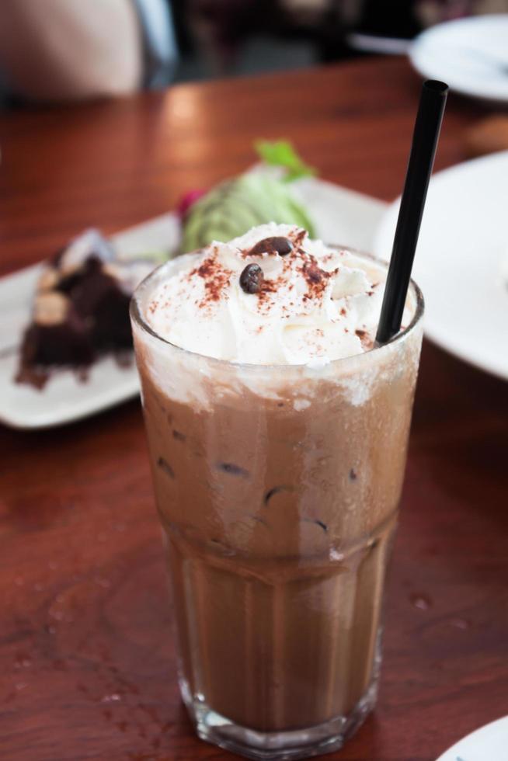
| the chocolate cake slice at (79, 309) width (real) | 5.5 cm. |
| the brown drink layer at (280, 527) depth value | 37.1 cm. |
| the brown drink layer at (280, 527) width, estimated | 7.1 cm. |
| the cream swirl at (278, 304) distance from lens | 36.6 cm. |
